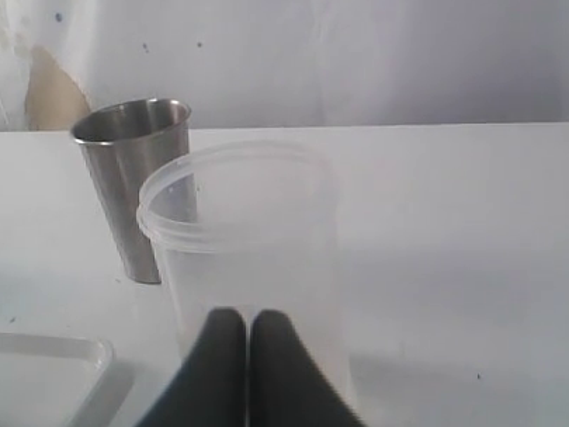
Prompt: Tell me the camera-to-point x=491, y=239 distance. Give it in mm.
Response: 537

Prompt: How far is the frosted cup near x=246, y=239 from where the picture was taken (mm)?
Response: 301

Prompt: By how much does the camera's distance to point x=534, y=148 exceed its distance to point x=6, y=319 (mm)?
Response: 168

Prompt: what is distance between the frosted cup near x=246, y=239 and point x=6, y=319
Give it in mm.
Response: 295

